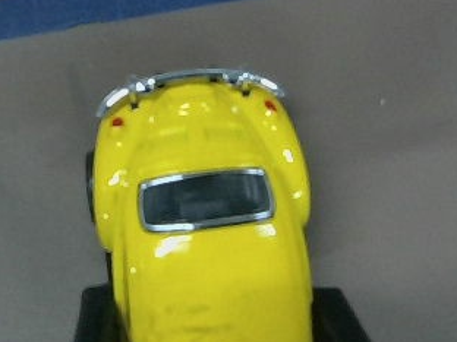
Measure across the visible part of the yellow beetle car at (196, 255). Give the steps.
Real size ≈ 4.1 cm
Endpoints: (109, 262), (304, 247)
Size in the image = sqrt((304 - 109)^2 + (262 - 247)^2) = 196 px
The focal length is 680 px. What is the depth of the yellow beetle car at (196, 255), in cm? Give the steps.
Distance from the camera = focal length * real size / size in the image = 680 * 4.1 / 196 = 14.2 cm
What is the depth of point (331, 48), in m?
0.166
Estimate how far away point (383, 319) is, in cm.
17.4
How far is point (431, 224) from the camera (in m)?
0.172
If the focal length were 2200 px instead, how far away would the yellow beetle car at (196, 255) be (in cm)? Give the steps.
Distance from the camera = focal length * real size / size in the image = 2200 * 4.1 / 196 = 46.0 cm
